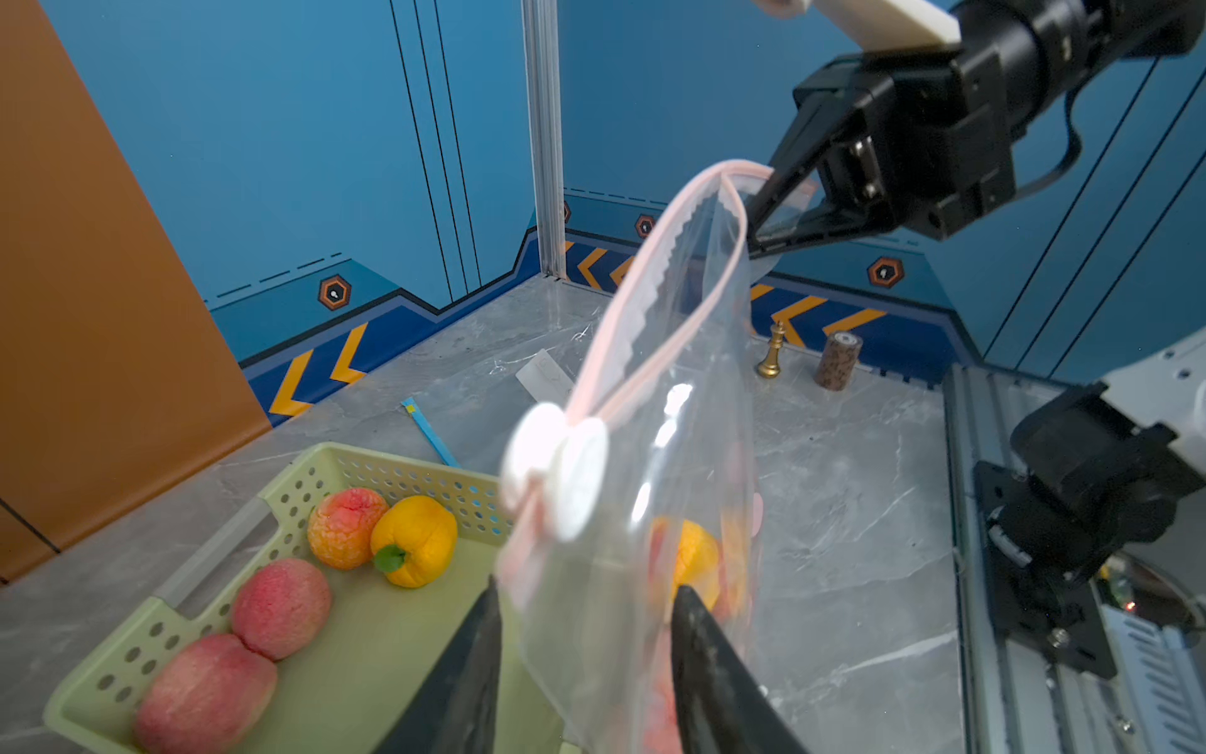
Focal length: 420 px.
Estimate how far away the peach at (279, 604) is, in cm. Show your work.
Actual size ≈ 6.2 cm
Edges: (253, 575), (311, 639)
Apparent size = √((311 - 253)² + (639 - 575)²) = 86 px
Distance = focal length × actual size / apparent size = 420 × 6.2 / 86 = 30.3 cm
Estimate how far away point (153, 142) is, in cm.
39.7
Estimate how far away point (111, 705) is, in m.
0.255
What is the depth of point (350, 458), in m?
0.390
